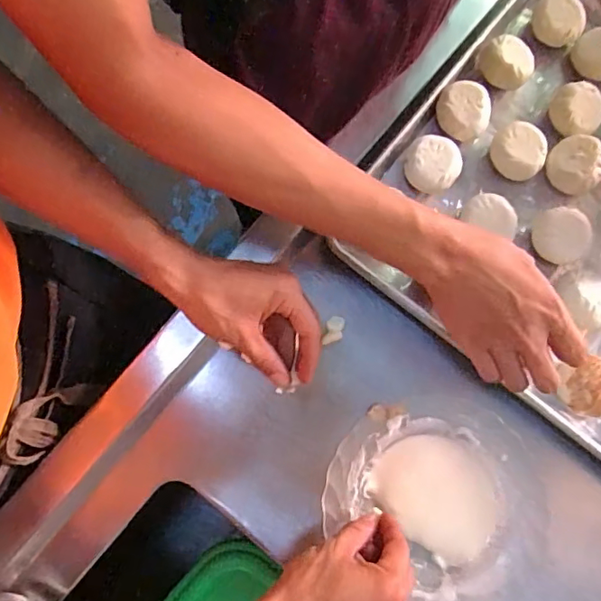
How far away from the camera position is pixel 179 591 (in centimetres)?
50.0

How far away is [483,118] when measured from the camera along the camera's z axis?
523 mm

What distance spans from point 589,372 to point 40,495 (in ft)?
1.603

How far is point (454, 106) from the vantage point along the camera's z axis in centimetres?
53.2

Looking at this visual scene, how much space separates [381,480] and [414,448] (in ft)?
0.135

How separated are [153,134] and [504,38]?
15.69 inches

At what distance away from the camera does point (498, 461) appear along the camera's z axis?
18.37 inches

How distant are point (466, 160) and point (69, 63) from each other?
385 mm

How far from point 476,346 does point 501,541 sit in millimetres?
182

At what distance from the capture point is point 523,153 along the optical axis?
1.686 feet

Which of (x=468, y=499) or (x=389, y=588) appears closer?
(x=389, y=588)

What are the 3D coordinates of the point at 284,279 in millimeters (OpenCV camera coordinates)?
(-12, -16, 389)

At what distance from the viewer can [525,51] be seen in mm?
552

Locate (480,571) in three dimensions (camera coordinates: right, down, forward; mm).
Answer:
(152, 230, 450)

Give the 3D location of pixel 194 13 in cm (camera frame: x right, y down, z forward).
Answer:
(-8.0, -21.6, 40.1)

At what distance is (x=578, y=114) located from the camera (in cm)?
53.2

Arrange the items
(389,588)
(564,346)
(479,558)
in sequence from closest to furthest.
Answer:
1. (389,588)
2. (564,346)
3. (479,558)

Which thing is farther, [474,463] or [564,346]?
[474,463]

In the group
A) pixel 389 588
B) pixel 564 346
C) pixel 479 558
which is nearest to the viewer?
pixel 389 588

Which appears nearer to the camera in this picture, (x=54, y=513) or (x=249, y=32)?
(x=249, y=32)

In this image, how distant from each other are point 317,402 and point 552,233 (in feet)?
0.919

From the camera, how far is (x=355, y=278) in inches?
20.36

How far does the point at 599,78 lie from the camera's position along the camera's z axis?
559 mm
